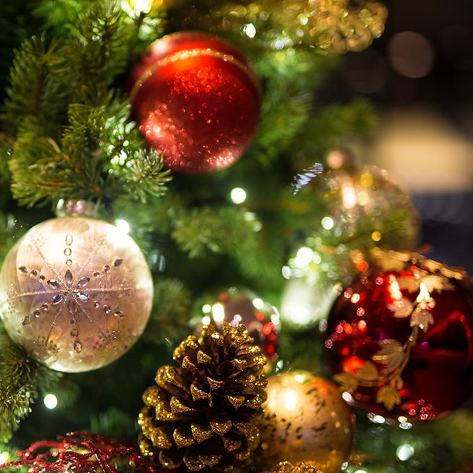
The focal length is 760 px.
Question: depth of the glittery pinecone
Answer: 13.8 inches

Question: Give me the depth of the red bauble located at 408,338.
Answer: 15.1 inches

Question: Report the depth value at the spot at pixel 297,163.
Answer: 20.6 inches

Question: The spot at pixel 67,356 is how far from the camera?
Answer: 14.1 inches

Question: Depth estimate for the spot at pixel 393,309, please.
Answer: 15.4 inches

